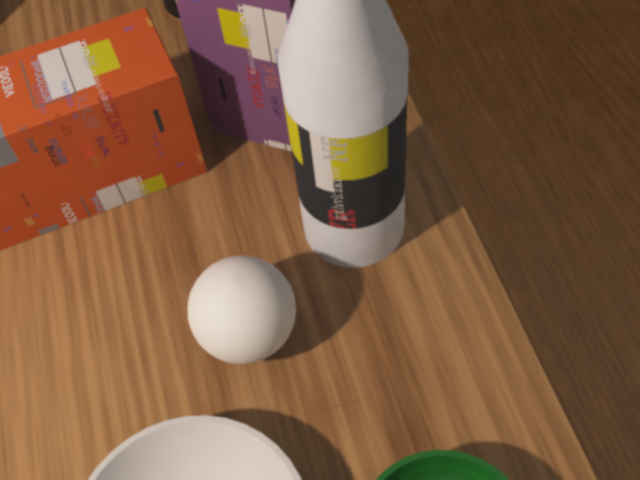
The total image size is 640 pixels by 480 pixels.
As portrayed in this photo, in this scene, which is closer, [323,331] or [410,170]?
[323,331]

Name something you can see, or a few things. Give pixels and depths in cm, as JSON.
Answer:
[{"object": "ball", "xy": [241, 309], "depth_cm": 40.5}]

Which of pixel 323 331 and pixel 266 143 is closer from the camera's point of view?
pixel 323 331

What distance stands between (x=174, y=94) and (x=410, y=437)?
0.740ft

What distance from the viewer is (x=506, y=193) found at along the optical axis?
158.8 cm

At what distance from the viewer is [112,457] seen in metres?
0.397

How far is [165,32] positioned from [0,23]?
12.9 centimetres

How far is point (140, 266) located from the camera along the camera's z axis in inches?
19.15

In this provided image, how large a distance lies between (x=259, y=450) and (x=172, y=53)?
12.11 inches

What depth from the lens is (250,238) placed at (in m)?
0.492

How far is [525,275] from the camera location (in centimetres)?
148.6

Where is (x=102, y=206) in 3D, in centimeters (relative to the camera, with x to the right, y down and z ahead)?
(-13.4, -2.1, 50.6)

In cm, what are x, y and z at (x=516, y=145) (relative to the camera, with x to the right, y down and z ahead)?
(39.5, -19.0, 165.0)

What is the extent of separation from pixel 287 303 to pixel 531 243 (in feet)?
3.857

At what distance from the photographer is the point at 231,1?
1.423 ft

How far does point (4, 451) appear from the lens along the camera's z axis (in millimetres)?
429

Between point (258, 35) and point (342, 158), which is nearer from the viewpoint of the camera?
point (342, 158)

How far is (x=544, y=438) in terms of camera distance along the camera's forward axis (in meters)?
0.413
